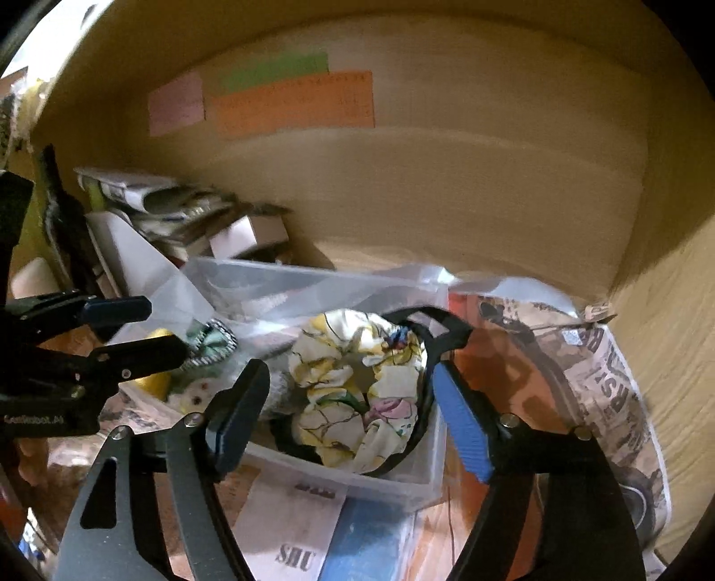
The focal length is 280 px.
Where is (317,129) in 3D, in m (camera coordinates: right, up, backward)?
(-0.036, 0.182, -0.261)

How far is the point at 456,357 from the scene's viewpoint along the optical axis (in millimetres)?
250

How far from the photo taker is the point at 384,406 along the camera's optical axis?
13.5cm

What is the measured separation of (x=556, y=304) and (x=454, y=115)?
243 millimetres

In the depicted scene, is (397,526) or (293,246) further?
(293,246)

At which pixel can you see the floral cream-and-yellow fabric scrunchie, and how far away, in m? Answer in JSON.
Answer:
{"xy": [358, 393], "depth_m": 0.140}

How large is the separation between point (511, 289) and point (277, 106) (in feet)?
1.138

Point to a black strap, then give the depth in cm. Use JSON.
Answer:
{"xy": [429, 322], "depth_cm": 16.2}

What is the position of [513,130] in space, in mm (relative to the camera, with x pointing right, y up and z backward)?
(156, 158, -195)

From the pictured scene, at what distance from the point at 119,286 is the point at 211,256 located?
0.444ft

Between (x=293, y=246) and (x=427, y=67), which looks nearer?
(x=427, y=67)

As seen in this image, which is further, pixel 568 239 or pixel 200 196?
pixel 200 196

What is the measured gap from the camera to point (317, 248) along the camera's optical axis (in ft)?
1.152

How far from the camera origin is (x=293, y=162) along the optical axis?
0.293m

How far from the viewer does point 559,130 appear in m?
0.172

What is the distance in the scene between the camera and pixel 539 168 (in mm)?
205

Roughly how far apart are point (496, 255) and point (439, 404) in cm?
23.4

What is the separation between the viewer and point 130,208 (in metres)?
0.246

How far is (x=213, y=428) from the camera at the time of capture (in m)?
0.066

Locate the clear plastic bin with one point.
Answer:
(416, 478)
